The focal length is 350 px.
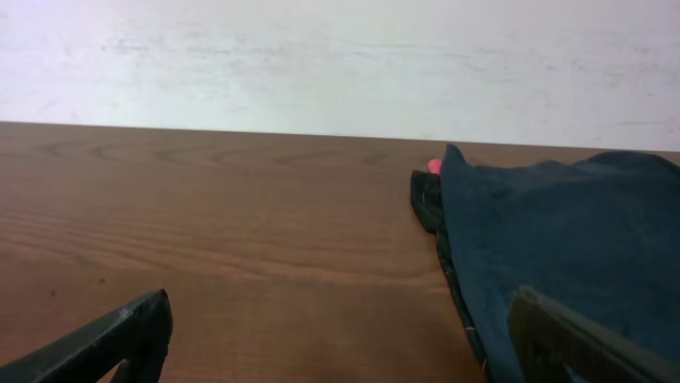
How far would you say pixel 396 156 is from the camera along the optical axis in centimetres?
54.4

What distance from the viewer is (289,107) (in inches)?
23.36

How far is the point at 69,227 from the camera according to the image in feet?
1.26

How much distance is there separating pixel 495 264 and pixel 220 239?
0.28 m

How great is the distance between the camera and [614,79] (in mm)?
524

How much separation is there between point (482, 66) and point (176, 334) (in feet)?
1.75

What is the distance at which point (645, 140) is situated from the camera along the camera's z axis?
566 millimetres

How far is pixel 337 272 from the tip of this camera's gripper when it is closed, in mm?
241

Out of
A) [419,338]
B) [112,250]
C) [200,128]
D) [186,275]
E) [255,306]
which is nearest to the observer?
[419,338]

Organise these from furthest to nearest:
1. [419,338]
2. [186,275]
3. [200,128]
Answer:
[200,128] → [186,275] → [419,338]

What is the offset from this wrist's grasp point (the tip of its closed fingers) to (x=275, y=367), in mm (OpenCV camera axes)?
(-44, 94, 155)

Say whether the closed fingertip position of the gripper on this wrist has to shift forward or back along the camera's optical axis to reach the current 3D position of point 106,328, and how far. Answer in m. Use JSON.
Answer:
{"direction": "back", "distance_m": 0.024}

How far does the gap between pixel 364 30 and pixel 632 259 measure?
1.429 ft

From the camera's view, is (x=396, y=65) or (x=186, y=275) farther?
(x=396, y=65)

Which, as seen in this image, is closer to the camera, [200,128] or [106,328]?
[106,328]

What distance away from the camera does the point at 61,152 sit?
0.55 meters

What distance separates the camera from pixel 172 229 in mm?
385

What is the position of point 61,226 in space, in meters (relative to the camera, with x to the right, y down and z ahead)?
(-0.312, 0.041, 0.386)

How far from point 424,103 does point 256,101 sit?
284 millimetres

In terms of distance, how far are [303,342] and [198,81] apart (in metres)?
0.49

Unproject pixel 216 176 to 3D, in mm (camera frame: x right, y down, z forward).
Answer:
(-171, -20, 488)

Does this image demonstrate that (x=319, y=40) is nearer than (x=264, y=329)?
No

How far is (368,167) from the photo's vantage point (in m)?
0.52

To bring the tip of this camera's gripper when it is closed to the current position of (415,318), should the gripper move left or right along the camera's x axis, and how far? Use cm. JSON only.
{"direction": "right", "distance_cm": 6.6}

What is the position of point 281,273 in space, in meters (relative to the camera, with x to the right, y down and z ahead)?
(-0.053, 0.080, 0.330)

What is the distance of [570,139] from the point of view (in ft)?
1.89

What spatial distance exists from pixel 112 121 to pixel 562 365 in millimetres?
753
